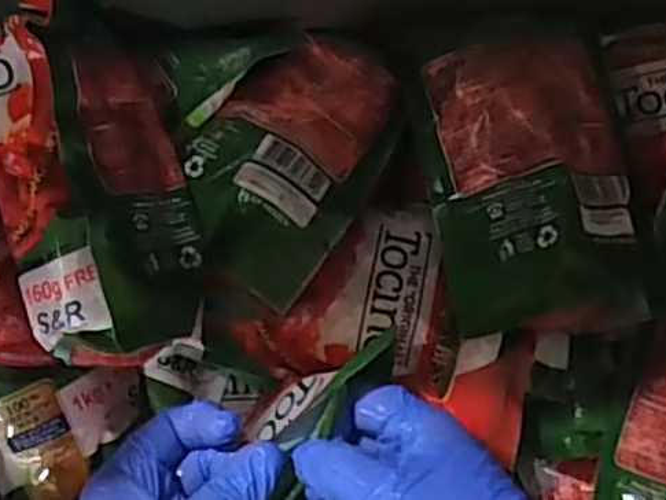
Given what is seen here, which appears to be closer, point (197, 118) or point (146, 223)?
point (146, 223)

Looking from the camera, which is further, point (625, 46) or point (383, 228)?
point (625, 46)

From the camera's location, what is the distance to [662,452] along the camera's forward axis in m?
0.49

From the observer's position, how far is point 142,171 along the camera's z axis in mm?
475

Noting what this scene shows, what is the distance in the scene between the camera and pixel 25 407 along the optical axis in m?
0.47

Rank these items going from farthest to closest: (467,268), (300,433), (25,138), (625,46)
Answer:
1. (625,46)
2. (467,268)
3. (25,138)
4. (300,433)

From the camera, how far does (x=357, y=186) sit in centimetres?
52.3

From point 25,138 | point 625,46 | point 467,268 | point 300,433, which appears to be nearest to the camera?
point 300,433

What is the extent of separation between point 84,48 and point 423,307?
25.1 centimetres

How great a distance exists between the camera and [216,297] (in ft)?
1.61

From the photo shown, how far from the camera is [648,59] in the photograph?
1.882 ft

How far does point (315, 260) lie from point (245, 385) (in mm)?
143

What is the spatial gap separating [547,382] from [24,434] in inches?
12.63

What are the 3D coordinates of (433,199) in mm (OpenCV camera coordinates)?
(64, -32, 525)

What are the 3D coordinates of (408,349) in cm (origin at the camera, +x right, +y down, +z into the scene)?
(4.6, 6.0, 49.8)

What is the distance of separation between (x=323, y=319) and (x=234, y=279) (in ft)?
0.19

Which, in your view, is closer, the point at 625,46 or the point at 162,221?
the point at 162,221

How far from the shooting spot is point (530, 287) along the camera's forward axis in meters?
0.47

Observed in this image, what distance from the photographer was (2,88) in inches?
17.52

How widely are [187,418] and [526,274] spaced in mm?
223

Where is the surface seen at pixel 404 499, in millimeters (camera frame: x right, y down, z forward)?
(27, 93, 305)

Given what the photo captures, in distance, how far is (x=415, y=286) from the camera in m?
0.50

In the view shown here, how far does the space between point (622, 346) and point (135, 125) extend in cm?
33.6
